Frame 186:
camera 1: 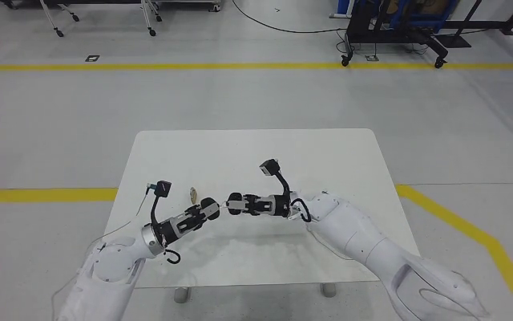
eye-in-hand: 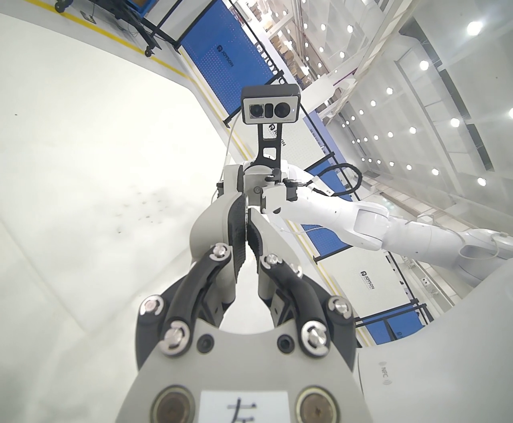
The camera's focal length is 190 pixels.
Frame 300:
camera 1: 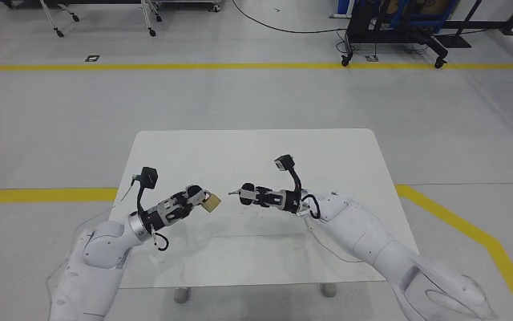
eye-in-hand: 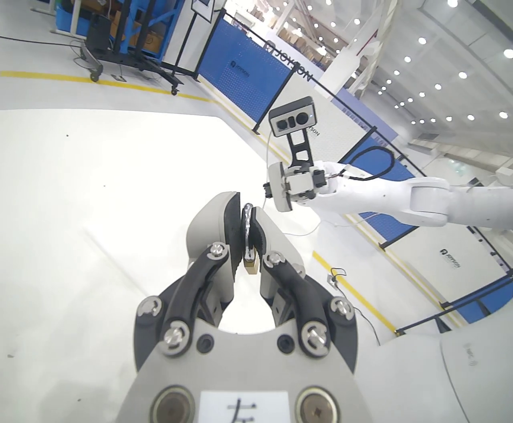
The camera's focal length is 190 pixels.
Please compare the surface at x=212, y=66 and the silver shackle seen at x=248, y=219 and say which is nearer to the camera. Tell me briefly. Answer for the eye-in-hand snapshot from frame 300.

the silver shackle seen at x=248, y=219

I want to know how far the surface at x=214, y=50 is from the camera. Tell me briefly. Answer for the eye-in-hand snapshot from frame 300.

Somewhere near 117.6 inches.

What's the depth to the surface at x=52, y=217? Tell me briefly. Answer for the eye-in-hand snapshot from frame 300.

That's 8.8 inches.

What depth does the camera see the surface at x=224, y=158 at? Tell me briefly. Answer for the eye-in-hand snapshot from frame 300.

I'd say 23.1 inches.

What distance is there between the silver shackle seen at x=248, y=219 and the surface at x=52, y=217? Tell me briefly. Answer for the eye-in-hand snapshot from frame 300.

About 10.5 inches, straight-line.

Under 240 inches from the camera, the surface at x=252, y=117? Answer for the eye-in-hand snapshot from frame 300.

Yes.

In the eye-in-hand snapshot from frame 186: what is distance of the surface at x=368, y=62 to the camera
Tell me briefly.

It's about 176.0 inches away.

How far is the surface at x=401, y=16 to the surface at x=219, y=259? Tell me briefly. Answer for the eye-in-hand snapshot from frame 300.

Around 240.5 inches.

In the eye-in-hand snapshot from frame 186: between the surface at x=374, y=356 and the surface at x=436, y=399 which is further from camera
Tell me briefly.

The farther one is the surface at x=374, y=356.

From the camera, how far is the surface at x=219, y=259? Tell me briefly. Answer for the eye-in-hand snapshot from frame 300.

Around 3.4 inches.

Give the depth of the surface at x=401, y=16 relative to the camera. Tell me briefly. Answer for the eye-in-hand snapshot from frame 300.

134.5 inches from the camera.

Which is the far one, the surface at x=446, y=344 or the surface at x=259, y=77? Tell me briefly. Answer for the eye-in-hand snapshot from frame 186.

The surface at x=259, y=77 is deeper.

